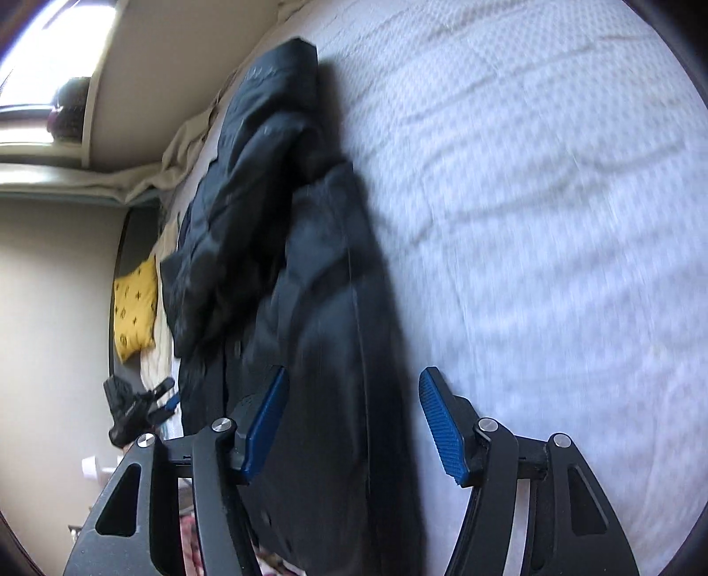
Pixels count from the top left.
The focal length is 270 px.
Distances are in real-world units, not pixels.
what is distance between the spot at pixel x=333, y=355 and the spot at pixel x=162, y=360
31.8in
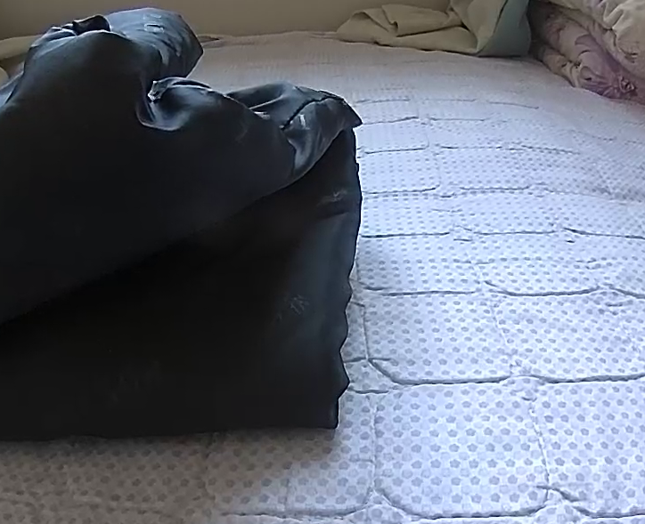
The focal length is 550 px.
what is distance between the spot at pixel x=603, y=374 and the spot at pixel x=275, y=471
7.5in
